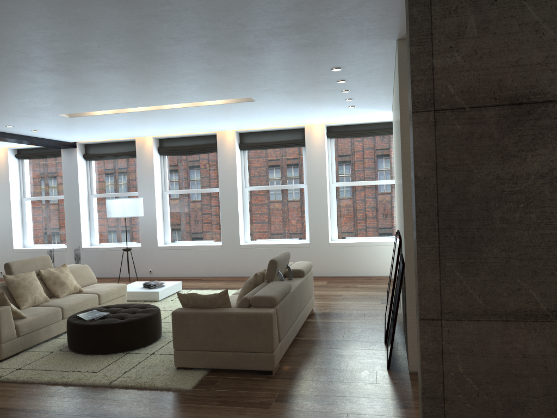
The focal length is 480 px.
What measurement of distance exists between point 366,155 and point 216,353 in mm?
6135

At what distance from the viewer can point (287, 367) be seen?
183 inches

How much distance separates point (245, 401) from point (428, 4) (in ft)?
10.4

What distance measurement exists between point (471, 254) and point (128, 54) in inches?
138

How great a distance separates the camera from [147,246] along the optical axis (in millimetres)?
10388

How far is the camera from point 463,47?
227cm

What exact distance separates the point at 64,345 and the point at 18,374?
897 mm

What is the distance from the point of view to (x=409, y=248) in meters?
4.34

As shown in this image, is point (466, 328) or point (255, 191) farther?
point (255, 191)

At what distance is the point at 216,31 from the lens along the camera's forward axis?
12.7 feet

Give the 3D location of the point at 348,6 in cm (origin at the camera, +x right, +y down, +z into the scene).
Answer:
(50, -146, 348)

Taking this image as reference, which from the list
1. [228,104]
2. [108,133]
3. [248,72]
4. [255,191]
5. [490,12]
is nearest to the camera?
[490,12]

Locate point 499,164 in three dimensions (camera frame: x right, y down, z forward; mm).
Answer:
(1032, -207, 2252)

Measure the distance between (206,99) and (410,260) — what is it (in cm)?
364

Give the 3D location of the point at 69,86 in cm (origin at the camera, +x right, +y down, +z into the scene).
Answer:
(-237, -139, 548)

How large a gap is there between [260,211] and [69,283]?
4361 millimetres

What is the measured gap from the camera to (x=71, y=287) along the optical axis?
6761mm

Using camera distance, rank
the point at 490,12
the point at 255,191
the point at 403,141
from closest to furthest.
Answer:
the point at 490,12 < the point at 403,141 < the point at 255,191

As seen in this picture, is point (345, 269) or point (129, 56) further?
point (345, 269)

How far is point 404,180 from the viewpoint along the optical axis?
4331mm

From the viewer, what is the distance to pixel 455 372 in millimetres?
2331

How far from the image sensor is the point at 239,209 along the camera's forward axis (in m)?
9.98

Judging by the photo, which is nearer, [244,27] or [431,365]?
[431,365]
